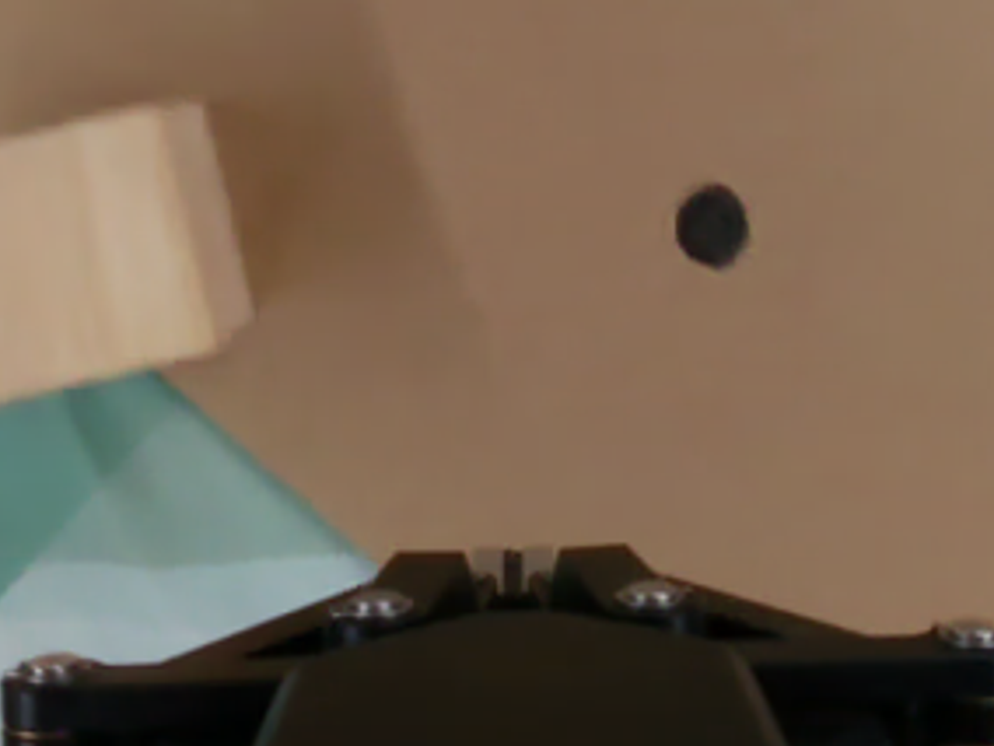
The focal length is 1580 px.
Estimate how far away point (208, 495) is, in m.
0.438
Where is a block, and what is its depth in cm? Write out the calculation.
Position in the image: (78, 208)
Edge pixels: (60, 128), (115, 377)
Apparent size = √((115 − 60)² + (377 − 128)²) = 255 px
Real size ≈ 6.0 cm
Distance from the camera = focal length × real size ÷ apparent size = 1580 × 6.0 ÷ 255 = 37.2 cm
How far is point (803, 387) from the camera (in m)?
0.436
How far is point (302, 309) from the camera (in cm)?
43.2
